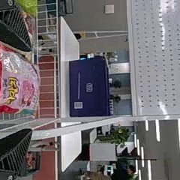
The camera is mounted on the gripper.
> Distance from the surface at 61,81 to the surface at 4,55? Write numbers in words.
Eighty-nine centimetres
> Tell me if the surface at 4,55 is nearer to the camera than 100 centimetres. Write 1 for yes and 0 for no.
1
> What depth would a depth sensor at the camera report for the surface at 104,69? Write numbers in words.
One hundred thirty-six centimetres
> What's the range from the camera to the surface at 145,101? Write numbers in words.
Fifty-two centimetres
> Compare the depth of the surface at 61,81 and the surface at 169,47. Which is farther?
The surface at 61,81
